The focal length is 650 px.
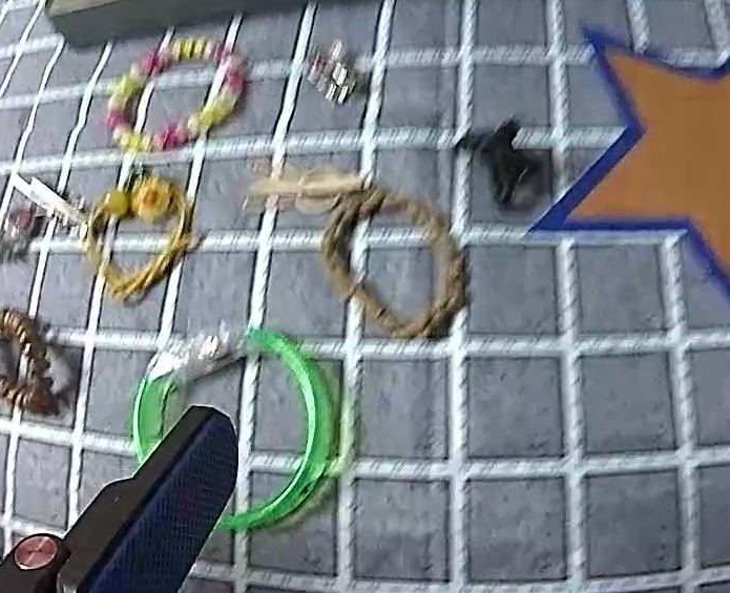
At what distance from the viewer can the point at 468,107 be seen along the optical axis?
259mm

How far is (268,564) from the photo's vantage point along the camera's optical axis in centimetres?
21.9

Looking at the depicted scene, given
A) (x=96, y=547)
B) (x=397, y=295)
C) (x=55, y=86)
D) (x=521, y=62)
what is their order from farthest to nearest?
(x=55, y=86), (x=521, y=62), (x=397, y=295), (x=96, y=547)

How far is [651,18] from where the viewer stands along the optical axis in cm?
25.5

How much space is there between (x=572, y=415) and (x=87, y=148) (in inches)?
10.01

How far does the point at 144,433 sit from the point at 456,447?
4.82 inches

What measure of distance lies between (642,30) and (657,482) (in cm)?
19.6

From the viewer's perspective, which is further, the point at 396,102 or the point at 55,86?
the point at 55,86

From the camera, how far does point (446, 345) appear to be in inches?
9.04

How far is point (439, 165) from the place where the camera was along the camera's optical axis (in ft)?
0.829

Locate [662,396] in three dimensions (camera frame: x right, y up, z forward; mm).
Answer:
(102, -37, 207)

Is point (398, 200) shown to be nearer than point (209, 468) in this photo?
No

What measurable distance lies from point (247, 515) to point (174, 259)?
10.8 centimetres

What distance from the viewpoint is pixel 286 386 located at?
239 mm

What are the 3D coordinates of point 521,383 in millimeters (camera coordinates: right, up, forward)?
(54, -31, 220)

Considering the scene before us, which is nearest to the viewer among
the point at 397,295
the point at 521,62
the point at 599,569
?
the point at 599,569

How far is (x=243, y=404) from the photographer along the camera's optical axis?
0.240m

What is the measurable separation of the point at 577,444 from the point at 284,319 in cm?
11.7

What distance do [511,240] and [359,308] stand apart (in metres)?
0.062

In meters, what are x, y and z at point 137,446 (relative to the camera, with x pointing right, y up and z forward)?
(-0.093, -0.060, 0.244)

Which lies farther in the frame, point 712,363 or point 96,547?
point 712,363

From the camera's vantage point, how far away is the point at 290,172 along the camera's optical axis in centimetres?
26.7

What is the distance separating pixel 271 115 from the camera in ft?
0.915
